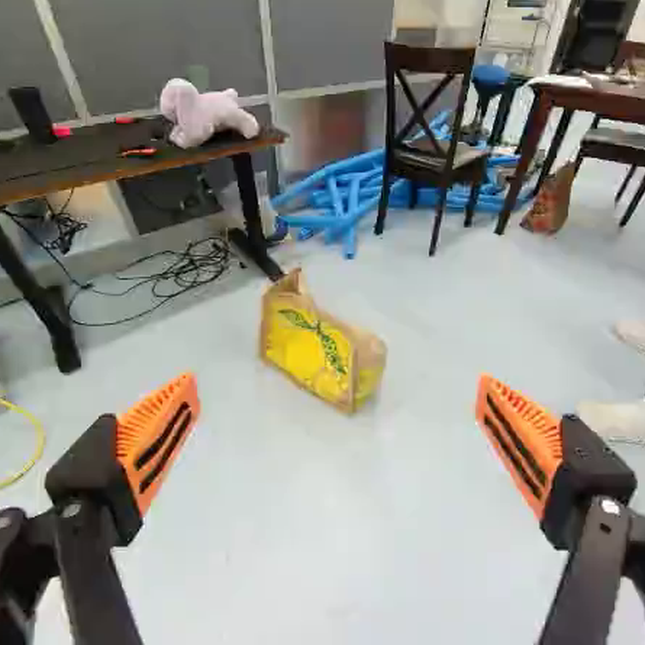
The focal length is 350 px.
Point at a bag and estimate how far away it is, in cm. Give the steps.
Pixel: (332, 358)
Edge pixels: (263, 299), (372, 392)
Apparent span = √((372 − 263)² + (392 − 299)²) = 143 px
Real span ≈ 46.2 cm
Depth = focal length × real span / apparent span = 350 × 46.2 / 143 = 113.1 cm
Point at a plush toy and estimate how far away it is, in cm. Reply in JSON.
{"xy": [197, 115], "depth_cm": 113.9}
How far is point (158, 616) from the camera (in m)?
0.746
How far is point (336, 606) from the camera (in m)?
0.765
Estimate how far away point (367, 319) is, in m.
1.476
